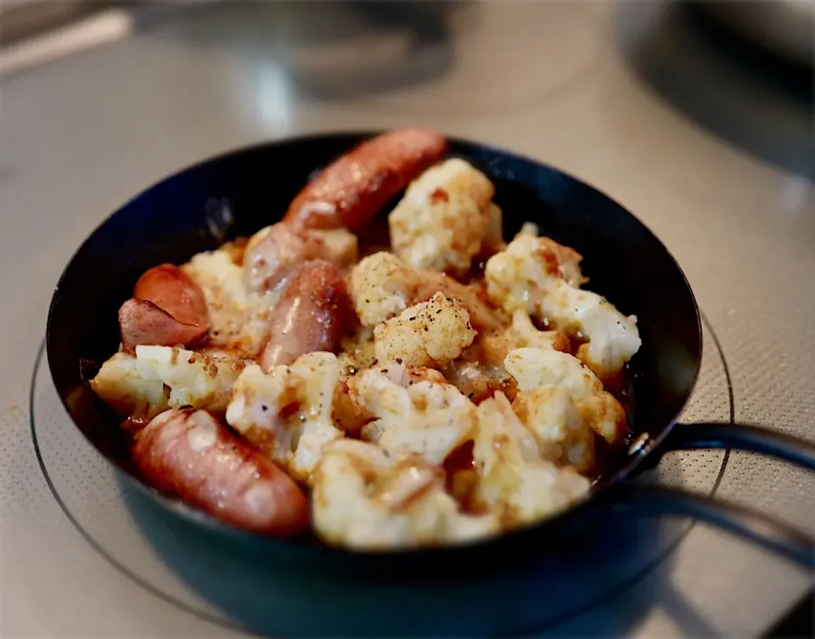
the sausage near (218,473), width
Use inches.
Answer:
About 0.9 inches.
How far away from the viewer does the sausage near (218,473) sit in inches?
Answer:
About 13.5 inches.
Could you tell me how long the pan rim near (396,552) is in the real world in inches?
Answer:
About 6.9 inches.
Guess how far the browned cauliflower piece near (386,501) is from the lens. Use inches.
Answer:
About 12.9 inches.
